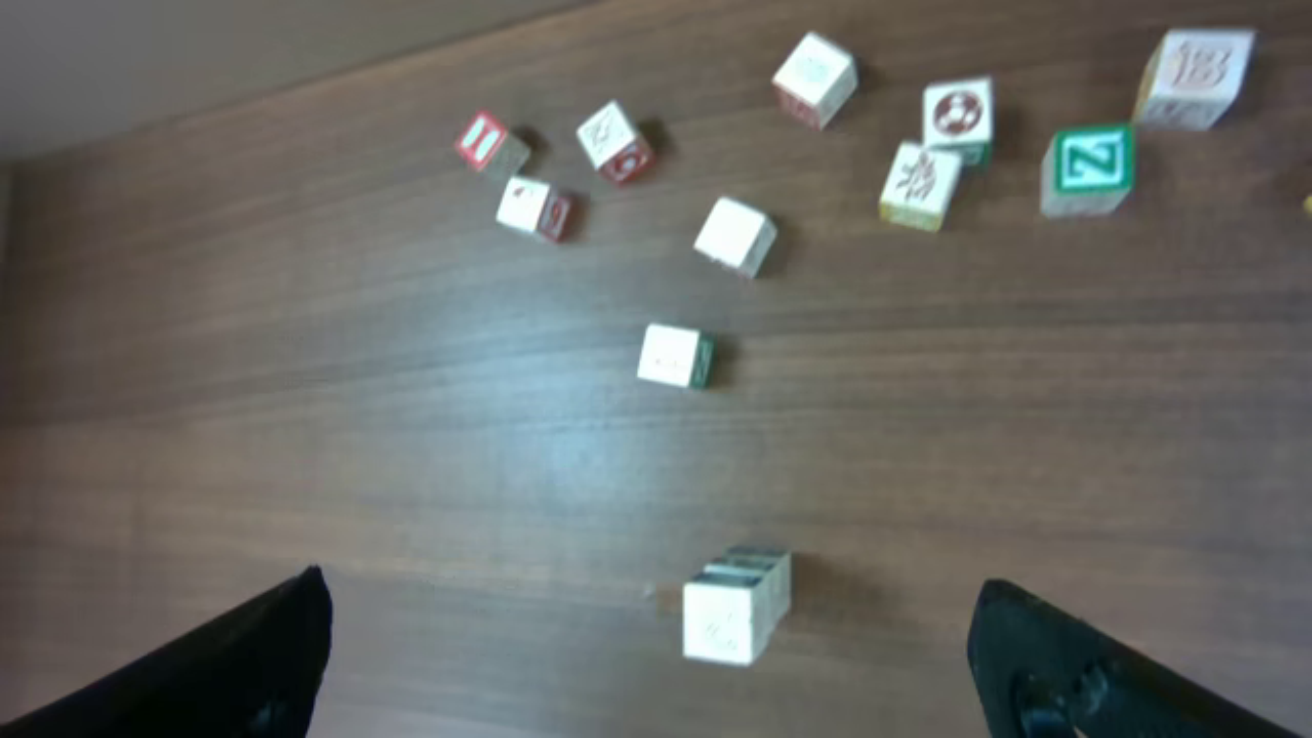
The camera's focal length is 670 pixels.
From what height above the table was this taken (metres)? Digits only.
0.364
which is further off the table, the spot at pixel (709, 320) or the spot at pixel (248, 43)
spot at pixel (248, 43)
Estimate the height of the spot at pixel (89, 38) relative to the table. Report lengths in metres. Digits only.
0.092
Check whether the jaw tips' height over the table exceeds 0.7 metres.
no
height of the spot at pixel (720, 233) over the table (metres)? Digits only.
0.029
